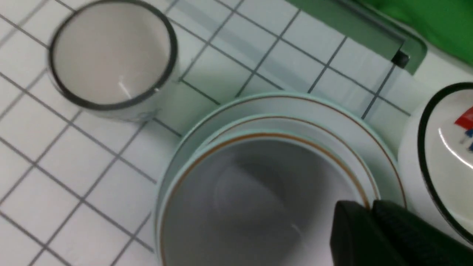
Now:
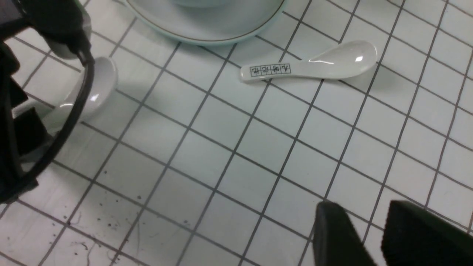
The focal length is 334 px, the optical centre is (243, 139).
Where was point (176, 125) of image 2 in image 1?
out of view
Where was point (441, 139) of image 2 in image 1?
out of view
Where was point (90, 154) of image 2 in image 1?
out of view
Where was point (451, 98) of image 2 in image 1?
out of view
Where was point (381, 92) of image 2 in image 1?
out of view
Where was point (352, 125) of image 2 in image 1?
out of view
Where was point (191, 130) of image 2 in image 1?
out of view
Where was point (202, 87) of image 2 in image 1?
out of view
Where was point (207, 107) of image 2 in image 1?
out of view
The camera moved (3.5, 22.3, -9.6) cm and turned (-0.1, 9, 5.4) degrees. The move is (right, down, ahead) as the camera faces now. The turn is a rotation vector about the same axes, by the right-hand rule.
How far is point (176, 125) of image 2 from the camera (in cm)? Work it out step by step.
Same point in image 1: out of view, so can't triangulate
Depth: about 31.1 cm
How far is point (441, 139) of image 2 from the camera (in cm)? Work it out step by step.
Same point in image 1: out of view, so can't triangulate
Depth: about 35.3 cm
